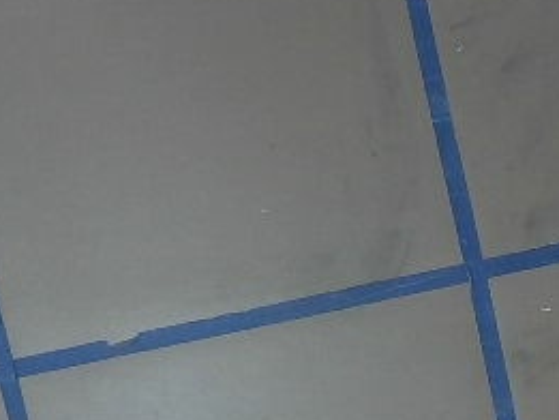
quick q: pixel 84,294 under 0.3 meters from the cam?
No

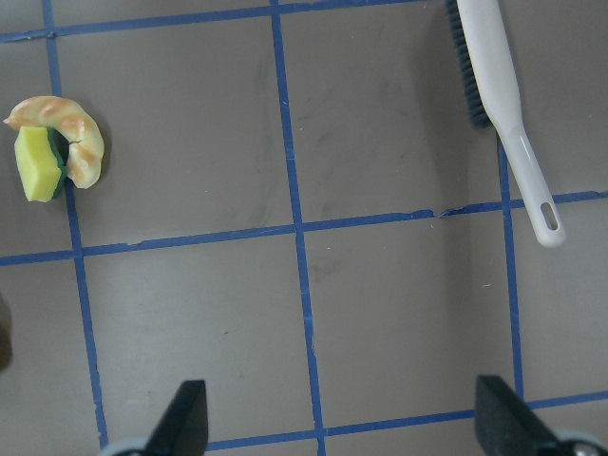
quick q: pixel 137,333 under 1 meter from the cam?
Yes

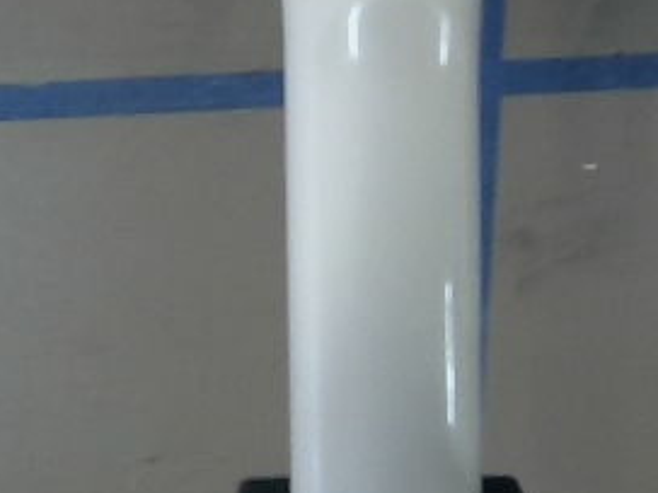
quick q: pixel 298,209 under 0.28 meters from the cam?
Yes

